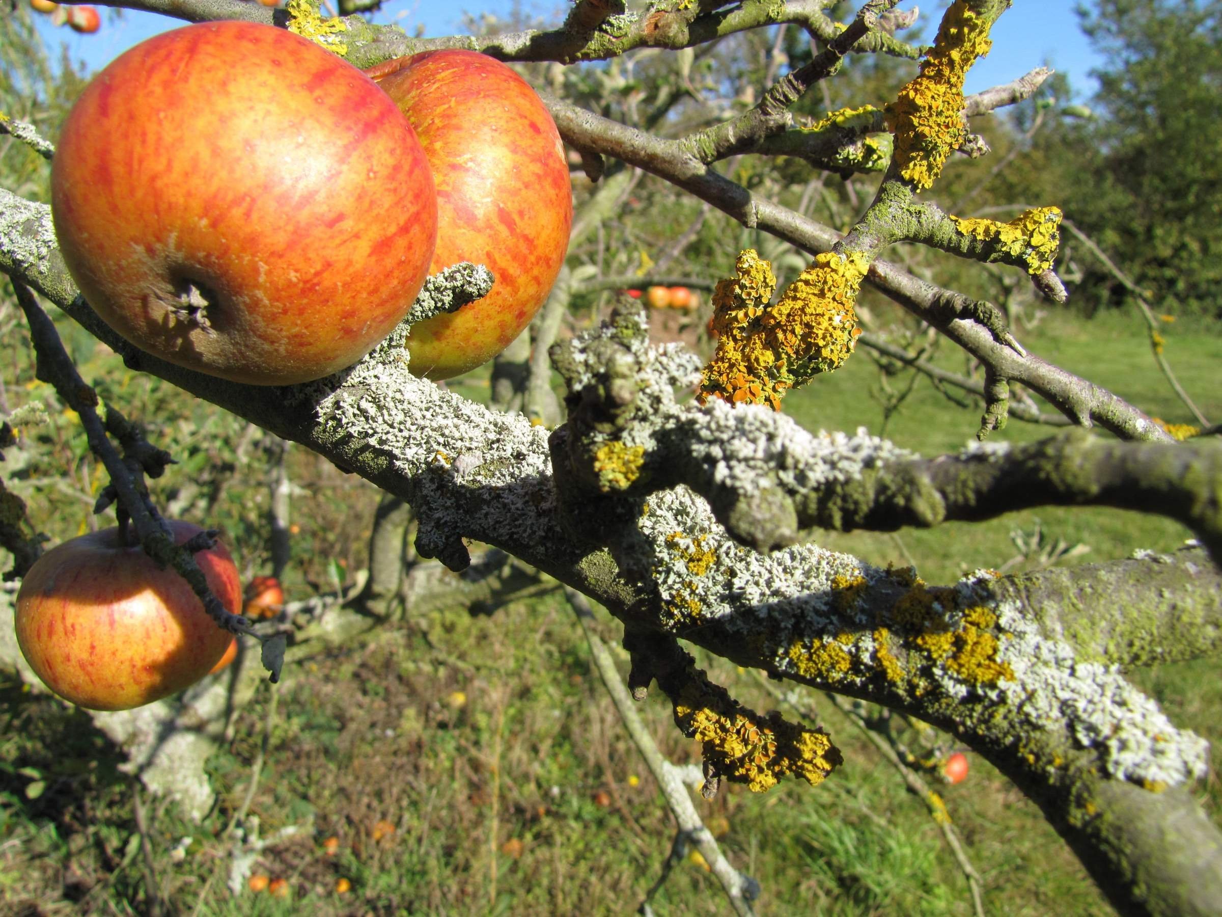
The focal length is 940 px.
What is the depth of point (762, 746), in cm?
20.2
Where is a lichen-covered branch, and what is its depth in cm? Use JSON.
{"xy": [881, 274], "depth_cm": 22.9}
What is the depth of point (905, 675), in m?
0.18
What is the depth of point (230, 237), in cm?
18.3
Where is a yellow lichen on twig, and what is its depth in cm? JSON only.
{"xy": [781, 327], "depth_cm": 19.5}
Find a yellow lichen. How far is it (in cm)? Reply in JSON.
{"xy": [750, 740], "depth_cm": 20.2}
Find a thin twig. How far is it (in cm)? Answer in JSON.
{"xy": [113, 461], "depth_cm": 28.0}
